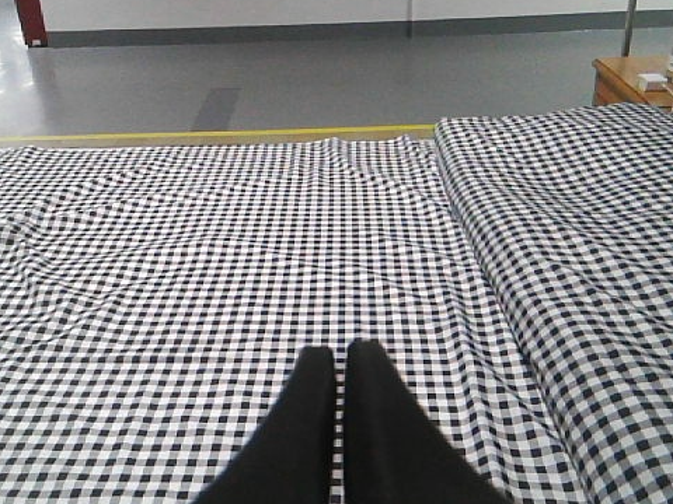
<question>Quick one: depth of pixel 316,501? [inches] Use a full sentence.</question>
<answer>The picture puts pixel 316,501 at a depth of 3.3 inches.</answer>
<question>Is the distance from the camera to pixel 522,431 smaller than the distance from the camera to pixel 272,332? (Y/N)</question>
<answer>Y</answer>
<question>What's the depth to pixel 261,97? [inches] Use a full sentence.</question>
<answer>By my estimate, pixel 261,97 is 139.4 inches from the camera.</answer>
